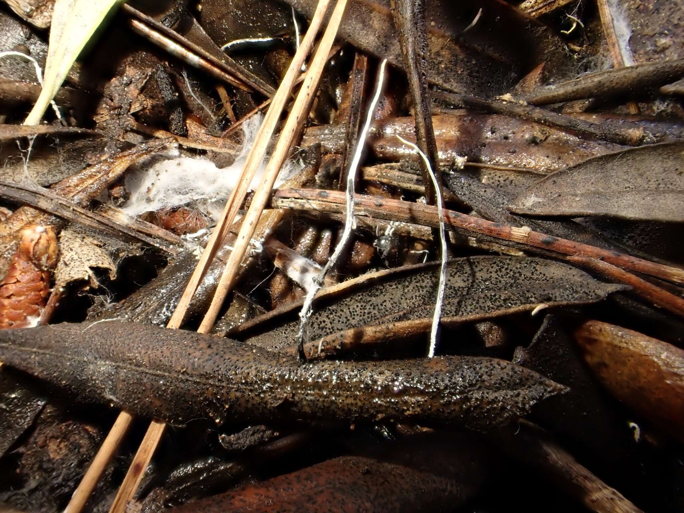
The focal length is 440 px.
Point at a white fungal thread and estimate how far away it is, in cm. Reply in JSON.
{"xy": [348, 215], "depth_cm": 4.9}
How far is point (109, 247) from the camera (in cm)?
6.2
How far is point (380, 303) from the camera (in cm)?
5.2
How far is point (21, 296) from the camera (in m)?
0.058
